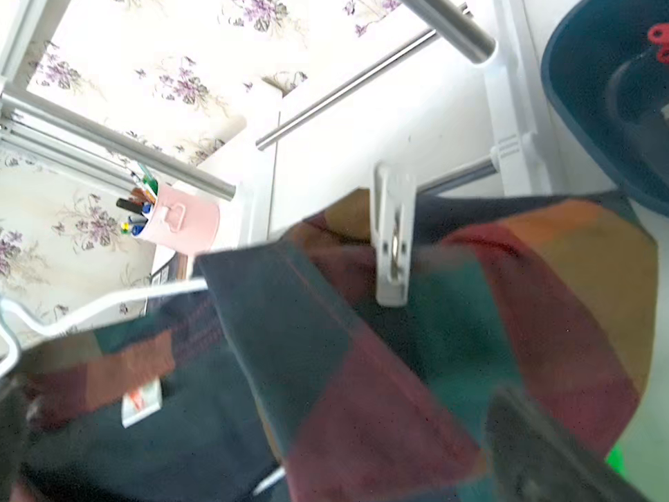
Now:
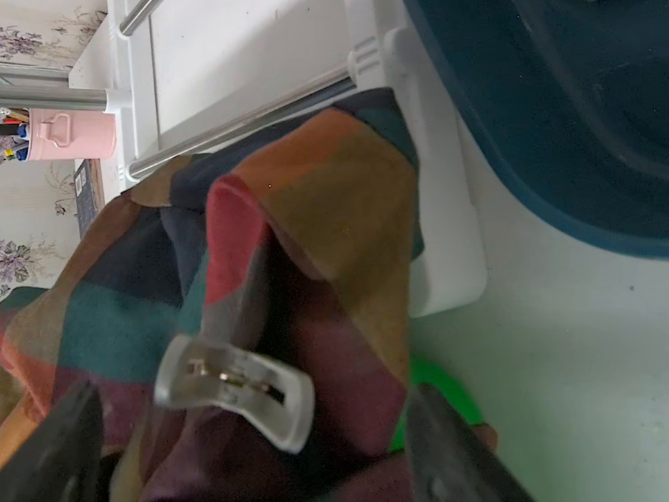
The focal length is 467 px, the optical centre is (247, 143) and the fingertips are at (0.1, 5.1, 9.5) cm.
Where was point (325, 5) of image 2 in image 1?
[457, 132]
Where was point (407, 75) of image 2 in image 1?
[539, 162]
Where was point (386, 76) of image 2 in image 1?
[525, 161]
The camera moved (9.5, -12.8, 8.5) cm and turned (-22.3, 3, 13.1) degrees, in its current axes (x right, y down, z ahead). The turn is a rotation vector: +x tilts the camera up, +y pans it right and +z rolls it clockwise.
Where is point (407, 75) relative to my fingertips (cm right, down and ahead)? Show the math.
Same point in image 1: (539, 162)
Lens distortion: small
With the camera's turn undone = (539, 162) rotated by (22.3, -3, -13.1) degrees = (506, -93)
Disparity in y = -93 - 75 = -168 px
Pixels from centre = -93 - 143 = -236 px
Depth = (focal length * move down - pixels from centre * move ahead) / disparity = (467 * (-12.8) - (-236) * 8.5) / (-168) = (-5977.6 - (-2006)) / (-168) = -3971.6 / (-168) = 23.6 cm
Right of the camera ~ 8.1 cm
Down from the camera ~ -3.2 cm
Offset = (right, down, depth) - fingertips = (8.1, -3.2, 23.6) - (0.1, 5.1, 9.5) = (8.0, -8.3, 14.1) cm
Would closing now pinch that exact spot? no
